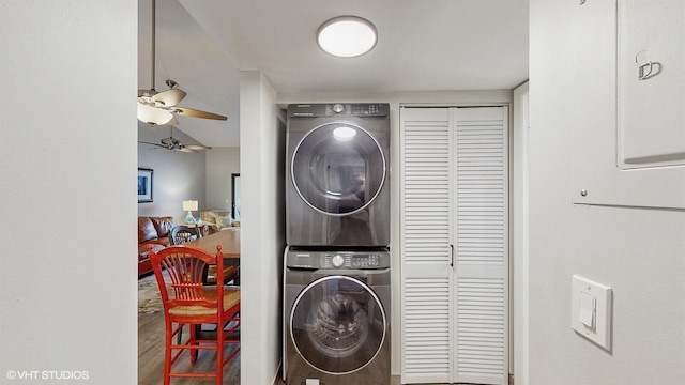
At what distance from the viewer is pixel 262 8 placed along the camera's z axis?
47.6 inches

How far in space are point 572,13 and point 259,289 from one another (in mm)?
1810

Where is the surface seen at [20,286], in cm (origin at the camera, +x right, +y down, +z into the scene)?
(-42, 12, 39)

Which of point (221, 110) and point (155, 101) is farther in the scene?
point (221, 110)

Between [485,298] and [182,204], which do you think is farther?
[182,204]

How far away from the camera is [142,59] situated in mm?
3725

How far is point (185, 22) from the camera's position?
2758 mm

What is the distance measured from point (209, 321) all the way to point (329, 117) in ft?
5.50

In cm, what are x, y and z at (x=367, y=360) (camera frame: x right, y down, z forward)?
(16, 110, 193)

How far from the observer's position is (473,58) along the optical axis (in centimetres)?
167

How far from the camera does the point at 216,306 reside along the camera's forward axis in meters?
2.10

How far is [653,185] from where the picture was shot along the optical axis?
0.48 m

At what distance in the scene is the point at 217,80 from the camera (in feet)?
14.9

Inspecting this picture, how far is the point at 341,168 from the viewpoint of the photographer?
2039 millimetres

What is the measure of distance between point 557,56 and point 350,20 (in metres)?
0.85

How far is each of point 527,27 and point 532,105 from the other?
783 millimetres

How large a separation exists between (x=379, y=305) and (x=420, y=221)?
663 mm

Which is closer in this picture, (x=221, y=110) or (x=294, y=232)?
(x=294, y=232)

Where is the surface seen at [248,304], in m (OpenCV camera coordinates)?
(-0.57, 0.68, 1.78)

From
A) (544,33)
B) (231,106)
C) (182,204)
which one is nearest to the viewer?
(544,33)

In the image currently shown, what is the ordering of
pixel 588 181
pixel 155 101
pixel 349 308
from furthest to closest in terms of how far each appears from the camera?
1. pixel 155 101
2. pixel 349 308
3. pixel 588 181

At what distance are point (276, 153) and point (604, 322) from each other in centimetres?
196

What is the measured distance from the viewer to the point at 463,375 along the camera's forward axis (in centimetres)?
211
